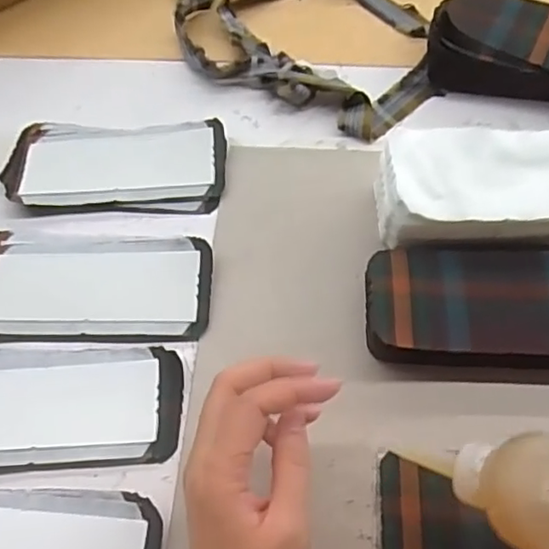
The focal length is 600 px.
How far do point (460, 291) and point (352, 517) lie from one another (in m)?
0.154

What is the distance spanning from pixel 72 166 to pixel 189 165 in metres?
0.093

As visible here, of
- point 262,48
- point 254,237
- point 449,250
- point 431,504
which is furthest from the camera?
point 262,48

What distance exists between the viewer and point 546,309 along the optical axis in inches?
14.81

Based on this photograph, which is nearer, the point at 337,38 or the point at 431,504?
the point at 431,504

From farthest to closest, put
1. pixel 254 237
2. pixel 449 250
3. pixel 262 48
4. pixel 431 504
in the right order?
1. pixel 262 48
2. pixel 254 237
3. pixel 449 250
4. pixel 431 504

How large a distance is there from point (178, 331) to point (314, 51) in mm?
278

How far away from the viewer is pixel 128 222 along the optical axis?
460mm

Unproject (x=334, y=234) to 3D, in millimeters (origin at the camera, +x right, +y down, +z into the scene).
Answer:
(45, -30, 447)

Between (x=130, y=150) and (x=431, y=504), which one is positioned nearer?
(x=431, y=504)

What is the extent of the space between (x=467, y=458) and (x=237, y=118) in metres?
0.326

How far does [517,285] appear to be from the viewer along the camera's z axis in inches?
15.18

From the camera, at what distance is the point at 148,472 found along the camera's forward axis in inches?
14.68

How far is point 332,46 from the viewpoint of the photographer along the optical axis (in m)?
0.526

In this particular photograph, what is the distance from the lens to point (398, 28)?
0.529 meters

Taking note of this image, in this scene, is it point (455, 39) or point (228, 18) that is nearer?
point (455, 39)

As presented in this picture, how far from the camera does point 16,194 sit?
46.8cm

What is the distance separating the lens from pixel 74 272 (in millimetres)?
437

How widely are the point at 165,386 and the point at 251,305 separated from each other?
0.080 meters

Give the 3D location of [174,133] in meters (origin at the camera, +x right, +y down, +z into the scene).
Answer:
(-0.081, -0.114, 0.486)

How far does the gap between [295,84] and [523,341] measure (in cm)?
26.6

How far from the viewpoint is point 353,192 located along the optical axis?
0.460 metres

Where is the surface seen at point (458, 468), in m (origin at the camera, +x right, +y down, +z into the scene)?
(0.089, 0.093, 0.291)
